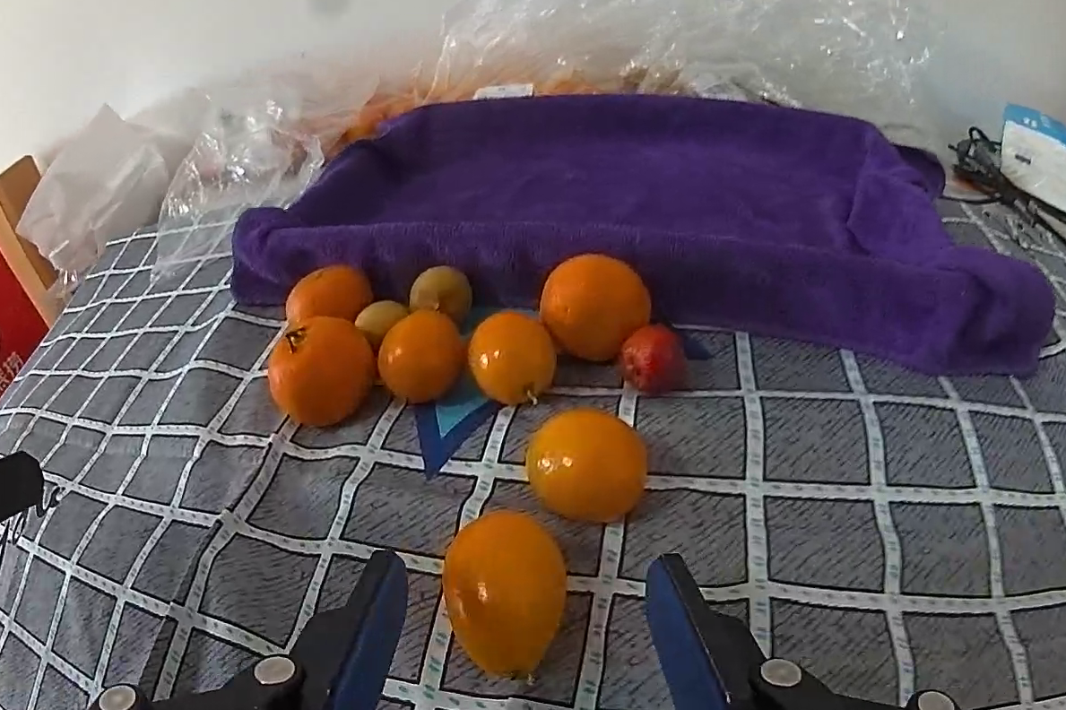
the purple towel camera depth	0.271 meters
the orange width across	0.031 meters
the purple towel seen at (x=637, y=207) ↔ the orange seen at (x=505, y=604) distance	0.224 meters
